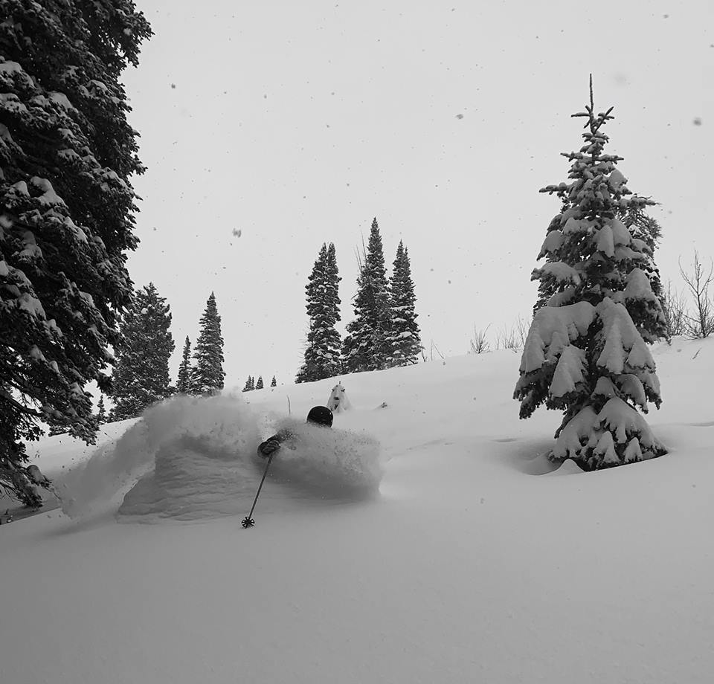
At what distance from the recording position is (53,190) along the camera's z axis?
5988 mm

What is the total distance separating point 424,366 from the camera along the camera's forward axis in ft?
70.8

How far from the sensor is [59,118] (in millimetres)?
5930

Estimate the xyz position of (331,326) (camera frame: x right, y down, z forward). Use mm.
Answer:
(-2105, -1251, 36688)

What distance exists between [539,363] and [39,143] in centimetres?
820

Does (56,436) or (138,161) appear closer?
(138,161)

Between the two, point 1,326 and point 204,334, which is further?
point 204,334

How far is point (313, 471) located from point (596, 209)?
679 cm

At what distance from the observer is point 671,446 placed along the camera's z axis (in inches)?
271

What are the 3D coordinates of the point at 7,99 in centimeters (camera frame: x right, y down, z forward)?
(-434, -301, 555)

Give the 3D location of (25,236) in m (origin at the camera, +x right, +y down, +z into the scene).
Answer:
(-4.28, -1.37, 5.78)

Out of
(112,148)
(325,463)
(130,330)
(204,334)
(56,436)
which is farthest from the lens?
(204,334)

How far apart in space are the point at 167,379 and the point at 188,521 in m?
29.2

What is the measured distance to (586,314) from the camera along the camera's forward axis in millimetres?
7629

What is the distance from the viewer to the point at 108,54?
26.6 ft

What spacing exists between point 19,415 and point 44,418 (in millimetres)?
446

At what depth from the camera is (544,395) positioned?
801cm

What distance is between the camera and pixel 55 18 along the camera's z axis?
6.34 m

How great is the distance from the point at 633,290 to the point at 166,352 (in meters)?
30.6

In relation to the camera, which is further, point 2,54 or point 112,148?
point 112,148

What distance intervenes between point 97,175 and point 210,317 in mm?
33241

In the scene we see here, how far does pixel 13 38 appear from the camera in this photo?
588cm

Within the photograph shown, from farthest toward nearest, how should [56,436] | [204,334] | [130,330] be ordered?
[204,334], [130,330], [56,436]
